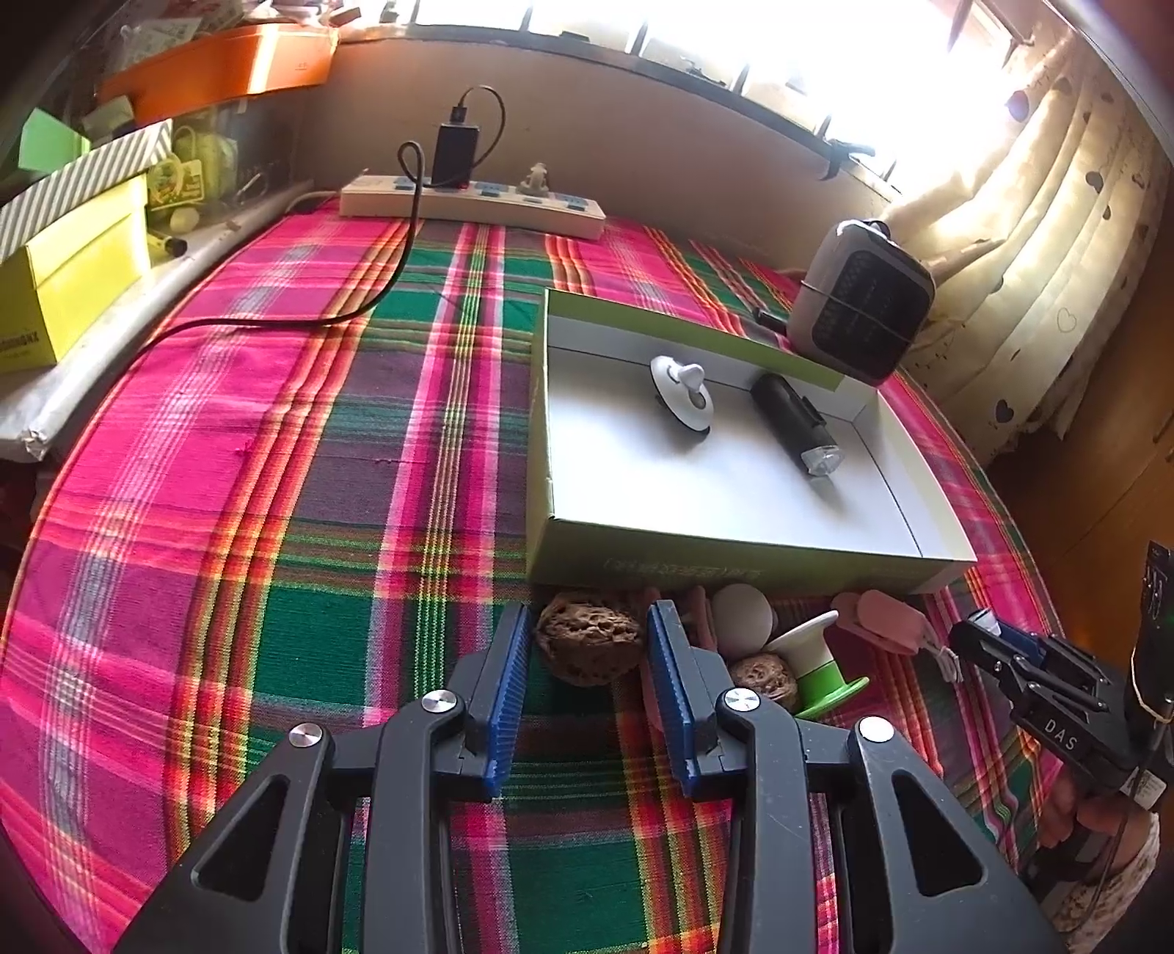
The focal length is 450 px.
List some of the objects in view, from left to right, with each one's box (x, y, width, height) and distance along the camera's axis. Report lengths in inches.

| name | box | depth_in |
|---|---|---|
| white power strip | [340, 175, 266, 65] | 12.1 |
| black power adapter | [429, 86, 77, 103] | 12.4 |
| green cardboard box lid | [526, 290, 449, 305] | 7.2 |
| white suction cup hook | [650, 355, 63, 78] | 8.3 |
| pink plastic object | [684, 586, 34, 66] | 5.6 |
| white ball | [711, 583, 65, 78] | 5.4 |
| black flashlight | [751, 373, 93, 104] | 8.9 |
| pink plastic object | [831, 590, 94, 66] | 6.1 |

